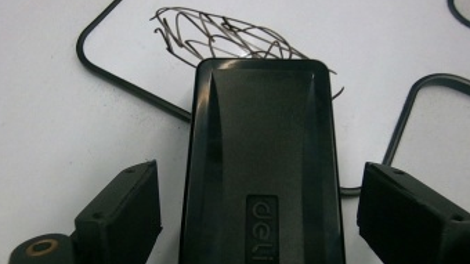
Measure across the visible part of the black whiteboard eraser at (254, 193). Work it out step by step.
True size ≈ 4.2 cm
Edge pixels: (185, 193), (337, 193)
Size in the image = 337 - 185 = 152 px
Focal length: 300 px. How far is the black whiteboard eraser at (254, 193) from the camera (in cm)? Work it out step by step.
Depth = focal length * true size / size in the image = 300 * 4.2 / 152 = 8.3 cm
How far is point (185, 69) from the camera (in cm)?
14.9
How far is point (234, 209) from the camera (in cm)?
8.0
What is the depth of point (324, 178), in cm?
8.3
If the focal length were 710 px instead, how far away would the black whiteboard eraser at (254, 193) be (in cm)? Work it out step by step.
Depth = focal length * true size / size in the image = 710 * 4.2 / 152 = 19.6 cm
